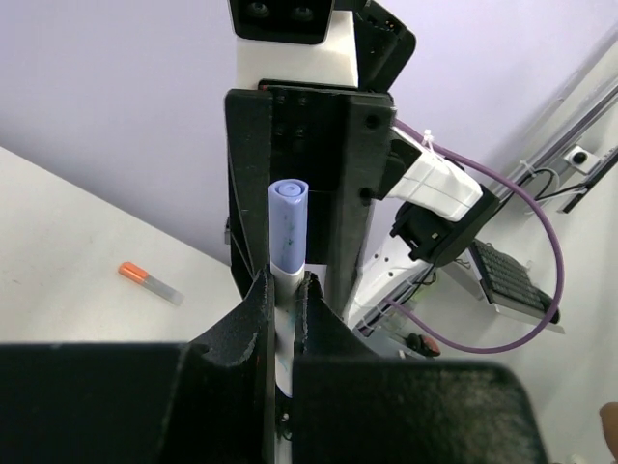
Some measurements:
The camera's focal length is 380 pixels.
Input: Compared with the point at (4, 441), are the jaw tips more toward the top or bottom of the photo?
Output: Top
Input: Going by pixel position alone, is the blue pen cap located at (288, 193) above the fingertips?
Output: Yes
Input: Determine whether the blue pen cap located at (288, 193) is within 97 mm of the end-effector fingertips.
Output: Yes
